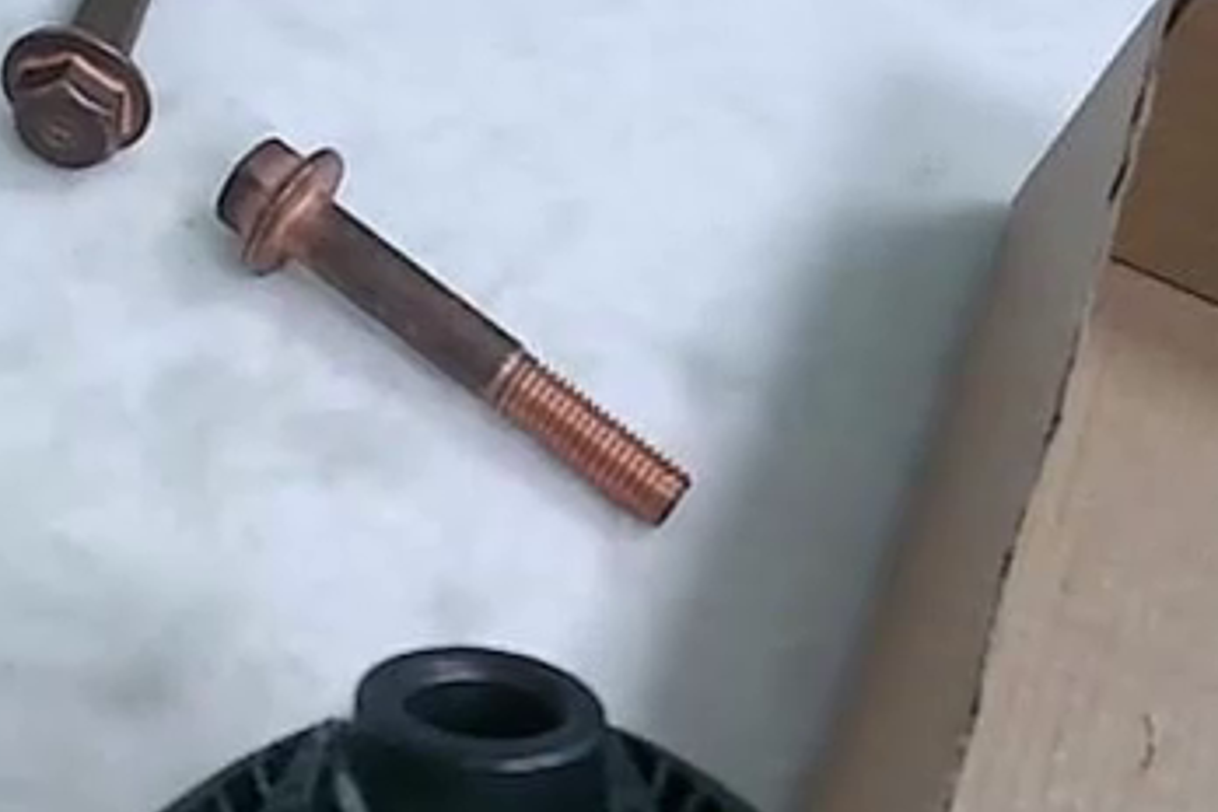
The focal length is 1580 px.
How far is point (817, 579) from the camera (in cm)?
21.1
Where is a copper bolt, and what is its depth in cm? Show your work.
Location: (278, 201)
Edge pixels: (239, 162), (603, 495)
Size in the image = sqrt((603 - 239)^2 + (495 - 162)^2) = 493 px
Actual size ≈ 6.5 cm
Depth = focal length * actual size / size in the image = 1580 * 6.5 / 493 = 20.8 cm
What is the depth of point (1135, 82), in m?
0.21
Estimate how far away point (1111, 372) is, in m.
0.24
